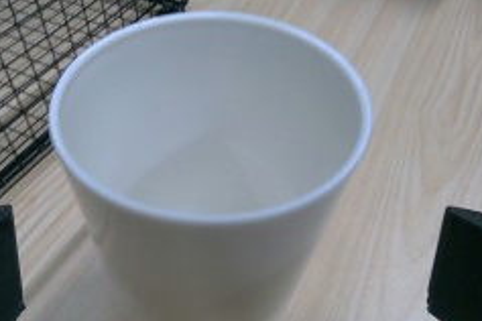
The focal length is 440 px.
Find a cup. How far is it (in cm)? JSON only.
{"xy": [210, 106], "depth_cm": 14.2}
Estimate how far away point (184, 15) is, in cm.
12.4
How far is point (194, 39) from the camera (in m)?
0.127
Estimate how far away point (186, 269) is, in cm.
9.4
